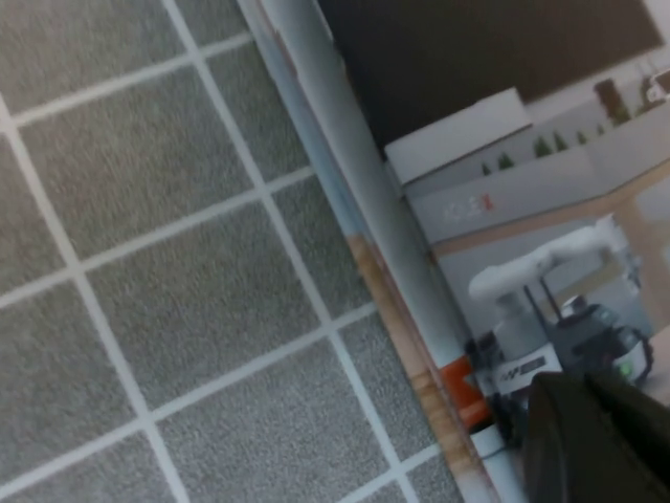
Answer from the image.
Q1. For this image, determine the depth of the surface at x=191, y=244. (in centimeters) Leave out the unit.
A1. 16.1

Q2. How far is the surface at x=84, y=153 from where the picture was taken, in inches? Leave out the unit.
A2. 6.3

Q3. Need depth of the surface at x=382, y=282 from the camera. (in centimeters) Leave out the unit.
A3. 16.5

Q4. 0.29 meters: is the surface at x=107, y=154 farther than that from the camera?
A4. no

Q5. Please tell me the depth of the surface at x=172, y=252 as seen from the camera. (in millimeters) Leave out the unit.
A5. 160

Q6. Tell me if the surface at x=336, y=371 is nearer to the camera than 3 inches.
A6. no

